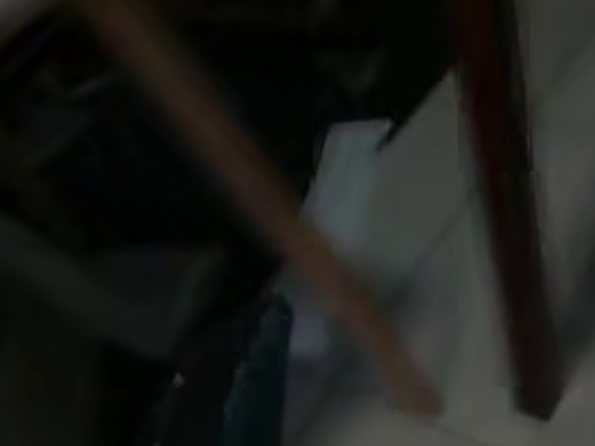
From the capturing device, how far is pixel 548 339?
0.888 metres

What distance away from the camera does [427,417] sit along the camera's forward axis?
1.008 metres

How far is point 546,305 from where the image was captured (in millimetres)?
861

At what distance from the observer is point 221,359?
0.300ft

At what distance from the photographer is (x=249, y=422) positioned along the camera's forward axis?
0.088m

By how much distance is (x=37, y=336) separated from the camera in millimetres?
879

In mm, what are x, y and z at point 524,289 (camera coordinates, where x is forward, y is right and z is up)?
(835, 209, -61)

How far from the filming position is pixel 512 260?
2.669ft

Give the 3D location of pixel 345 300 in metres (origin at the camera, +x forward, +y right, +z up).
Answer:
(0.879, 0.047, -0.074)

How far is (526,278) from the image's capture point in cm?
82.7

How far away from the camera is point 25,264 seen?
94.0cm

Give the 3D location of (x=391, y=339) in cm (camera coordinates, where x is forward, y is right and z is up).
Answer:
(93.1, 9.5, -11.7)
